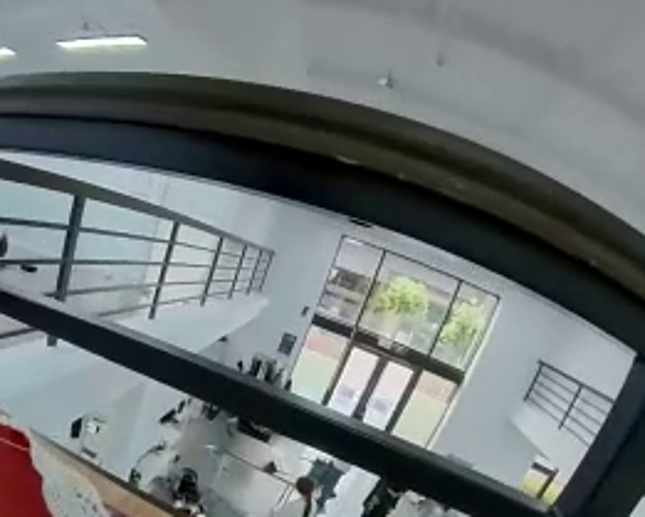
Please give distance of the spot at [443, 95] from the spot at [292, 105].
1. 226.6 centimeters
2. 486.0 centimeters
=> 2.
The spot at [443, 95] is less than 200 centimeters from camera, true?
1. No
2. Yes
=> 1.
Calculate the distance from the spot at [67, 90] to the spot at [265, 419].
1. 33.6 centimeters
2. 73.1 centimeters
=> 1.
Distance from the spot at [263, 166] to the spot at [324, 416]?
1. 20.4 centimeters
2. 13.6 centimeters
=> 1.
Can you tell if the spot at [67, 90] is more than 59 centimeters away from the camera?
1. Yes
2. No
=> 2.
